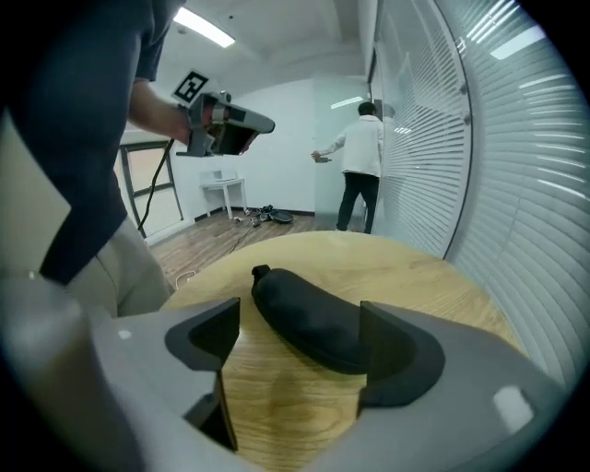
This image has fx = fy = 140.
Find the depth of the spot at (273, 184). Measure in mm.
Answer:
It's roughly 2751mm from the lens.
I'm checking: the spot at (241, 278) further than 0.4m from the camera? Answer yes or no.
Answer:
No
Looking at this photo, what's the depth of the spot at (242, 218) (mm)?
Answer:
Estimated at 2807mm.
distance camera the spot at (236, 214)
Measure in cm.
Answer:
Roughly 307.5cm.
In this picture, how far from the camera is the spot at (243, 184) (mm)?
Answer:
Looks like 2988mm.
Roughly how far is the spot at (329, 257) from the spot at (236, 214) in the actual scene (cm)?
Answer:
Approximately 319.3cm.
